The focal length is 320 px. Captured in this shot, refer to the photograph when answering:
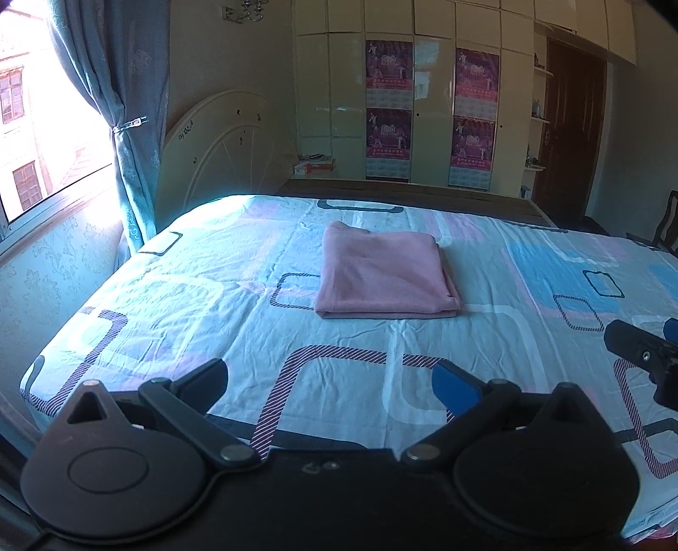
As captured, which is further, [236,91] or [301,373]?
[236,91]

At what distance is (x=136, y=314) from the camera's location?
1.670ft

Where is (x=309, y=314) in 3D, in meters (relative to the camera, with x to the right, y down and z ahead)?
(-0.037, 0.045, 0.533)

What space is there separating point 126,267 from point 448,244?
0.77 metres

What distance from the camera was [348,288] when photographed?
0.52 metres

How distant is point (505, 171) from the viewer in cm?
244.5

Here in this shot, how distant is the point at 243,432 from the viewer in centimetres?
34.6

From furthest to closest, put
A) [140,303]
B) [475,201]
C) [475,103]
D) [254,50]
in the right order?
[475,103]
[475,201]
[254,50]
[140,303]

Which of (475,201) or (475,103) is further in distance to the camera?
(475,103)

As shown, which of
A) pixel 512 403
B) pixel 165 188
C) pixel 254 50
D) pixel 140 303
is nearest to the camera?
pixel 512 403

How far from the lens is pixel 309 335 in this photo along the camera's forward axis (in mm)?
492

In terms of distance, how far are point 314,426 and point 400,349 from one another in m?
0.17

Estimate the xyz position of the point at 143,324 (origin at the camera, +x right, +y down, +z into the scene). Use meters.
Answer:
(-0.332, 0.065, 0.488)

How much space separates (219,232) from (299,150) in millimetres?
2215

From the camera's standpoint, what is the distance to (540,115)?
2.29 meters

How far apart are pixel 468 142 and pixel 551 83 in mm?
1377

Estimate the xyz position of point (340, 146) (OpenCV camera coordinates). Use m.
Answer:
(0.083, -1.261, 2.622)

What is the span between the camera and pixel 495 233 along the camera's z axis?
2.527 ft

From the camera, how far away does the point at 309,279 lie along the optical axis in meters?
0.62

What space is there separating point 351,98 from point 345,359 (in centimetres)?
257.8

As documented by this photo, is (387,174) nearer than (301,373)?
No

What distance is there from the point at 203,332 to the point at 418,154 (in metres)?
2.58

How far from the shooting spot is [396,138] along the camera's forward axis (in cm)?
249.2
